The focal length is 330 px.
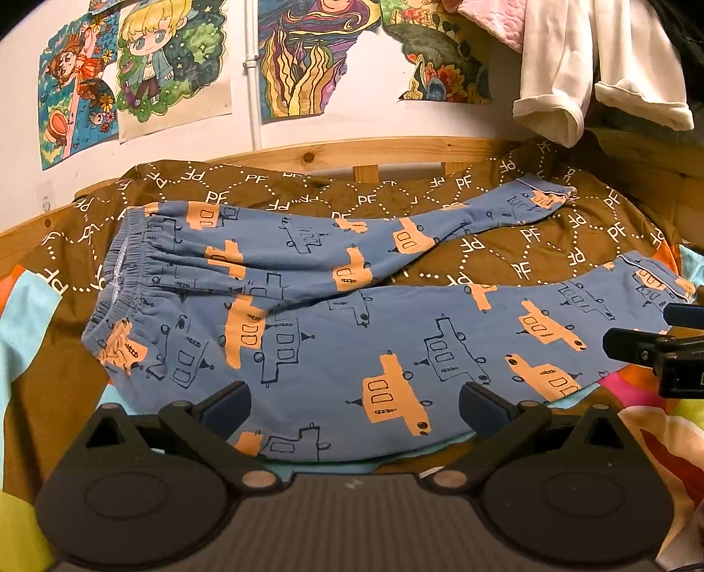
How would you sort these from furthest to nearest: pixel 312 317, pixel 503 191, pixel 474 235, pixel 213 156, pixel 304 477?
pixel 213 156
pixel 503 191
pixel 474 235
pixel 312 317
pixel 304 477

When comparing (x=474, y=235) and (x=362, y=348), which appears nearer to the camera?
(x=362, y=348)

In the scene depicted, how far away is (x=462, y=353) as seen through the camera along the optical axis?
280 millimetres

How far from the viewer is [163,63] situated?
44.4 centimetres

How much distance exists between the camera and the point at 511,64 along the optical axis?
1.906ft

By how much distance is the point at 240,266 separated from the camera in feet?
1.07

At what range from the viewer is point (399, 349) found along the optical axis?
11.39 inches

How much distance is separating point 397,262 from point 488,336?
0.14 metres

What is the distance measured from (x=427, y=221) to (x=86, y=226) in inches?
16.90

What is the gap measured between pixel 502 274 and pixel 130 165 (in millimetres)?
723

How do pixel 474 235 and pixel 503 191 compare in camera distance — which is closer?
pixel 474 235

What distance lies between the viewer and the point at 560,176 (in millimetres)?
479

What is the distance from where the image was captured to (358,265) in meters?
0.36

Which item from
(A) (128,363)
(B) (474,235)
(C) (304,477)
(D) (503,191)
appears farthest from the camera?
(D) (503,191)

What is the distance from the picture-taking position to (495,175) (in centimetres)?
54.2

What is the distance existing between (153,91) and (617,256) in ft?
2.88

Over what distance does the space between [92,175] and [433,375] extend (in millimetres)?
773

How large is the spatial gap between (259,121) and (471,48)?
521mm

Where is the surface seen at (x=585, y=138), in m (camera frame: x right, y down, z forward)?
(0.473, -0.337, 0.480)

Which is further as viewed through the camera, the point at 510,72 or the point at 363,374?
the point at 510,72

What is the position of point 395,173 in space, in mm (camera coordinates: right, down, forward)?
(79, -257, 606)

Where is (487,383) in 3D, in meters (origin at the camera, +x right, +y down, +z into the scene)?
(0.105, 0.064, 0.238)

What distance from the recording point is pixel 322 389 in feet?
0.83
